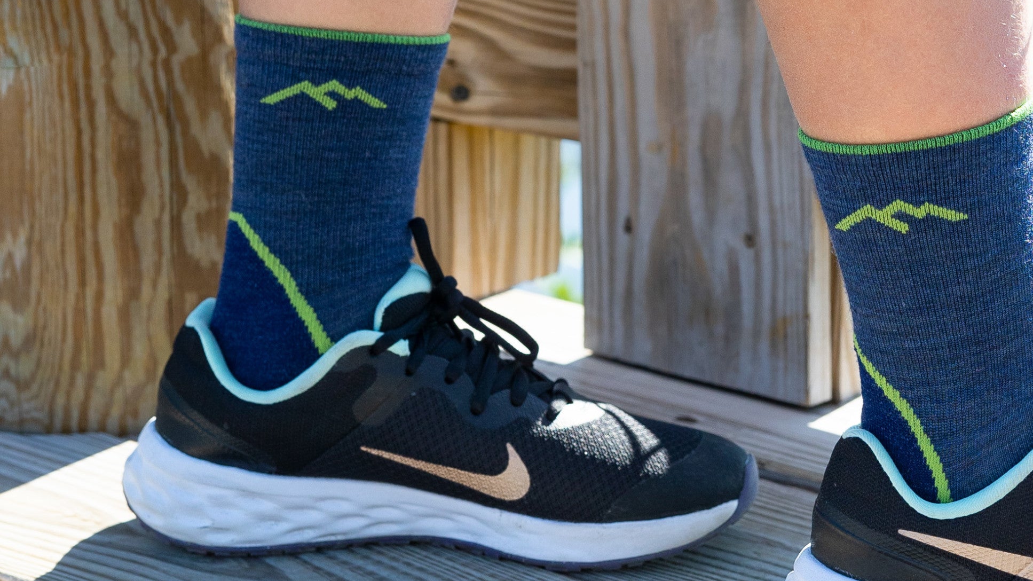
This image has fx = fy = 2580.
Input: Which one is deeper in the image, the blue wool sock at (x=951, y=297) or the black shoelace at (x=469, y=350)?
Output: black shoelace
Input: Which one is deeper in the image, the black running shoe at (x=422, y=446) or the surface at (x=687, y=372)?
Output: surface at (x=687, y=372)
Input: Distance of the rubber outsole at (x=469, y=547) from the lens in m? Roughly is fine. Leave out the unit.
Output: 1.14
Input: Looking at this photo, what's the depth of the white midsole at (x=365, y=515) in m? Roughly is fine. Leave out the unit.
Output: 1.14
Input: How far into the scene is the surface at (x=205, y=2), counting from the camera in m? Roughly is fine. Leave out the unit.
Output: 1.26
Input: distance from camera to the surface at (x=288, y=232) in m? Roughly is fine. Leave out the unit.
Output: 1.12
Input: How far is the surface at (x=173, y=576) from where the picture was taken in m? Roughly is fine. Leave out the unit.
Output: 1.12
